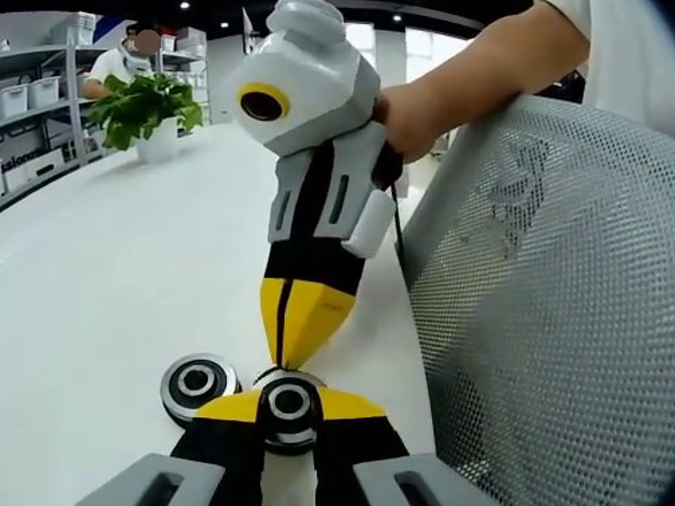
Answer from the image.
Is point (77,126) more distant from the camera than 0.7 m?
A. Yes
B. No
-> A.
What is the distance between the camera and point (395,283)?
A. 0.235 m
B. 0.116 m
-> A.
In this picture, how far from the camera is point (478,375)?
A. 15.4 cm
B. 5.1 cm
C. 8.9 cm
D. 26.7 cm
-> A.
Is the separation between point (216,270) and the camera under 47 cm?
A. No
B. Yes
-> B.
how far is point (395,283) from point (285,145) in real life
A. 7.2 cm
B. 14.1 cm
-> B.
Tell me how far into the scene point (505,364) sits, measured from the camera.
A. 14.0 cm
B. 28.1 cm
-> A.
